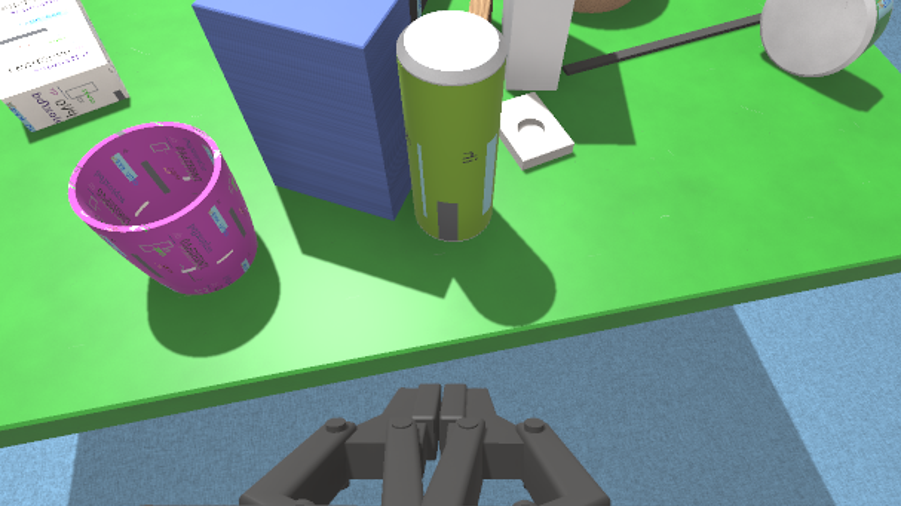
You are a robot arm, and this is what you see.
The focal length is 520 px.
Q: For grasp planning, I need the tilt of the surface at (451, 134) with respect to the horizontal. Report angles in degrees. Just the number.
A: 90
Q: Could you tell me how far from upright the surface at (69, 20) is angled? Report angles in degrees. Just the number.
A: 90
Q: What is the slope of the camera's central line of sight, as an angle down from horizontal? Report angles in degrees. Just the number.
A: 57
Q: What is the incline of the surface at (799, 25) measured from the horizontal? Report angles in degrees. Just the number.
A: 90
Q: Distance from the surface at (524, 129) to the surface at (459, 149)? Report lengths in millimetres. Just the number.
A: 143
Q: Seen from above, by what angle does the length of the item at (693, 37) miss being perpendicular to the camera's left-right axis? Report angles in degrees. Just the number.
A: 69
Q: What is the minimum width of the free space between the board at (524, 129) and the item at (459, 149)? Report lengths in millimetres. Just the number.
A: 38
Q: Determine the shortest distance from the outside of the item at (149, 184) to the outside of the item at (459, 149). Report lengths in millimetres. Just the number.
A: 100
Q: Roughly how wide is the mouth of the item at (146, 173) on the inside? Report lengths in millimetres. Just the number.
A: 69
